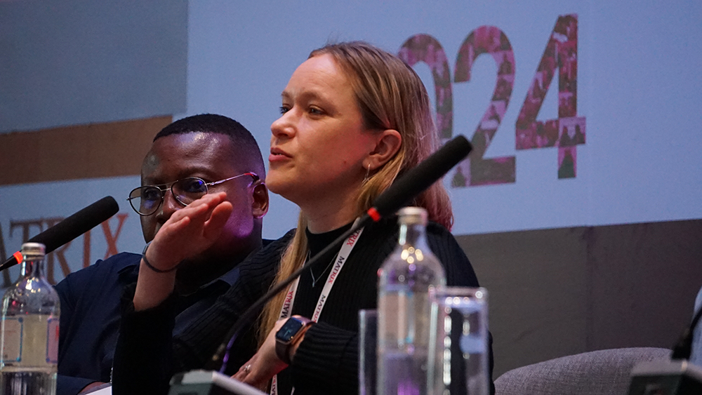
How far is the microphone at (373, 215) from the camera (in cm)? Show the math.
Edge pixels: (208, 365), (465, 137)
Actual span across the view ≈ 43.2 cm
Apparent span = √((465 − 208)² + (365 − 137)²) = 344 px
Focal length ≈ 3100 px
Depth = focal length × actual span ÷ apparent span = 3100 × 43.2 ÷ 344 = 389.3 cm
